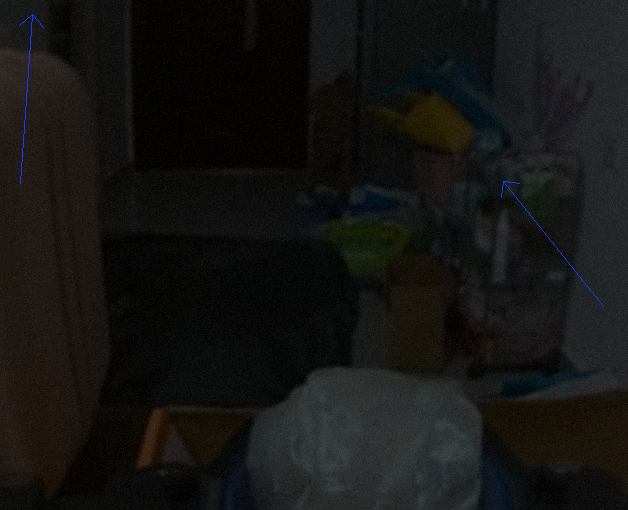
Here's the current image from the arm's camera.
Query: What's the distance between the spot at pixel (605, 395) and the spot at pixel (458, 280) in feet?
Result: ~6.2 ft
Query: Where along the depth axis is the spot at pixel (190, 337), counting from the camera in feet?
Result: ~3.8 ft
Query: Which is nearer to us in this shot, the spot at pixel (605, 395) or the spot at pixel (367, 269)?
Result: the spot at pixel (605, 395)
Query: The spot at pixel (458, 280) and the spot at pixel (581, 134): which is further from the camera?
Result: the spot at pixel (458, 280)
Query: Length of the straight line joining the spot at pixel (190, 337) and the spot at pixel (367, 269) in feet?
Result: ~4.4 ft
